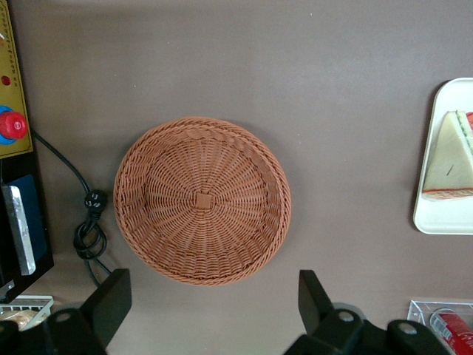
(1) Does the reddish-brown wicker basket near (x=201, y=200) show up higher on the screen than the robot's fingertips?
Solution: yes
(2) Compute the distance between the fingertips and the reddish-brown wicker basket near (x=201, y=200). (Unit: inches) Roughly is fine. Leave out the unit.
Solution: 14
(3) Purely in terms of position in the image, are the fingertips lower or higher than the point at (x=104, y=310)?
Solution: higher
